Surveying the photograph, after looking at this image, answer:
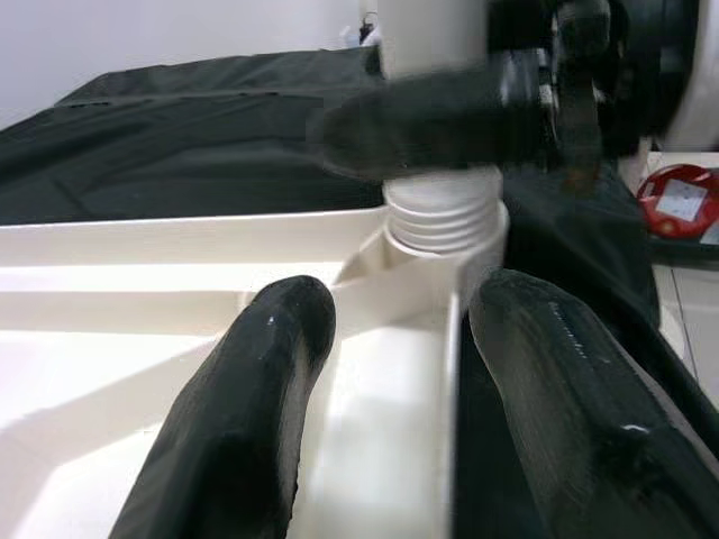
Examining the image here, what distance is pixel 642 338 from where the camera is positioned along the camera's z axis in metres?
0.188

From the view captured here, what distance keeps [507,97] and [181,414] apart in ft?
0.307

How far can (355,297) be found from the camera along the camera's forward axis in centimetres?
18.6

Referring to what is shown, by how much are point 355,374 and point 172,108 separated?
35.5 cm

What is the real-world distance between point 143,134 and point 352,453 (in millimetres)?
347

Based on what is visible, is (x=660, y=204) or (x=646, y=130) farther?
(x=660, y=204)

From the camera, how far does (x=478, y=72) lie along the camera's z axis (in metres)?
0.108

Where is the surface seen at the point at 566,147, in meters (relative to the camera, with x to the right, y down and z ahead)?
(0.049, -0.028, 0.110)

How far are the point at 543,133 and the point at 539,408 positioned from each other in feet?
0.232

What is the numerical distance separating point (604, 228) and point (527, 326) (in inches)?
7.05

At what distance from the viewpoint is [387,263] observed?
19.4 centimetres

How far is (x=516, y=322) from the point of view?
78 millimetres

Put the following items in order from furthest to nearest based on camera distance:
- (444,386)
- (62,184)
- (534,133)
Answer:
(62,184), (444,386), (534,133)

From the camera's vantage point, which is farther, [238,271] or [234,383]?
[238,271]

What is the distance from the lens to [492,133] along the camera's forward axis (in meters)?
0.109

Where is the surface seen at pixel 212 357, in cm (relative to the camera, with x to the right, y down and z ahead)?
(-2.3, 1.4, 6.8)

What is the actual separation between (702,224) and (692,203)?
0.048 meters

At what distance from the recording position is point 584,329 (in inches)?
2.63

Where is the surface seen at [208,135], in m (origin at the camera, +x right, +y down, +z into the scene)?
(-0.128, -0.105, 0.369)

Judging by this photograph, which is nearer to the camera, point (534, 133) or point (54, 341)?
point (534, 133)

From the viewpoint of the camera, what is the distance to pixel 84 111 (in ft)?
1.546

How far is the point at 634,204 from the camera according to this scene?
237 mm

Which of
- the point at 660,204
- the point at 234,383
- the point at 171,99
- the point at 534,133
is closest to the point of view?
the point at 234,383
